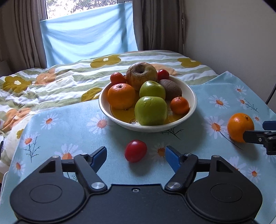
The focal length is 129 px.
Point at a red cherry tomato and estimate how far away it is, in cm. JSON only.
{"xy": [136, 151], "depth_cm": 17.4}
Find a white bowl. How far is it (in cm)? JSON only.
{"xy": [191, 110], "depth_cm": 20.7}
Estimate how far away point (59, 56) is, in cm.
119.9
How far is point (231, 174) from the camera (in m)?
0.060
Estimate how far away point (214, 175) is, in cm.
6.3
